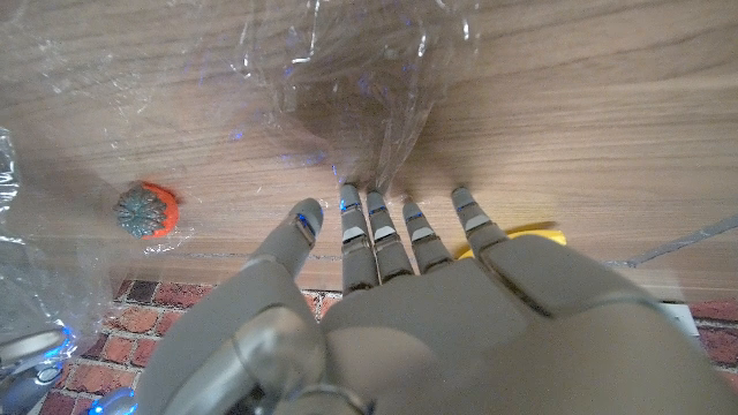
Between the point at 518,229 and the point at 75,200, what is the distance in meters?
0.371

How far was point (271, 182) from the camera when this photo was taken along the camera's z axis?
0.174 metres

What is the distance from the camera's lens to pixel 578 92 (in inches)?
4.09

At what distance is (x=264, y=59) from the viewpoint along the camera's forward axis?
10.0 centimetres

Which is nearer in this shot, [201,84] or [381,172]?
[201,84]

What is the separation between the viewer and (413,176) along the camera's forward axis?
159 millimetres

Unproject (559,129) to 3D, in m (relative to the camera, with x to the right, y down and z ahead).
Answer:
(0.092, -0.036, 0.120)

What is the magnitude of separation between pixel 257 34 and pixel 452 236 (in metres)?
0.195

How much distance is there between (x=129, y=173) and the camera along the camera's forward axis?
177 millimetres

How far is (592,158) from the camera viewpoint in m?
0.135

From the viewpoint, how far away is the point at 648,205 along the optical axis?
168 millimetres

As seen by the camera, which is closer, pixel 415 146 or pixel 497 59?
pixel 497 59

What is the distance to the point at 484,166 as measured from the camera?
0.146 metres

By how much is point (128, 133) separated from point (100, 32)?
6.0cm

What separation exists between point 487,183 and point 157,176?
0.221 metres

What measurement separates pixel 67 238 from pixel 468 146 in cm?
44.3

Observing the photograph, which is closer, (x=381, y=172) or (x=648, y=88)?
(x=648, y=88)

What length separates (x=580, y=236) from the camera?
21.3cm

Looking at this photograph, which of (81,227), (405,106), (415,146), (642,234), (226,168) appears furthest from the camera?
(81,227)

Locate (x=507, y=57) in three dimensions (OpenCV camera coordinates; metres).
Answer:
(0.053, -0.053, 0.094)

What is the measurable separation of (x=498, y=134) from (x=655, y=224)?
166 millimetres

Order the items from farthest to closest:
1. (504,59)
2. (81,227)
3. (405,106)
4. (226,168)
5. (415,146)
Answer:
(81,227) → (226,168) → (415,146) → (405,106) → (504,59)

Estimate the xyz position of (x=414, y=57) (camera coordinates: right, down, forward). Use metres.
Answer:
(0.019, -0.054, 0.096)
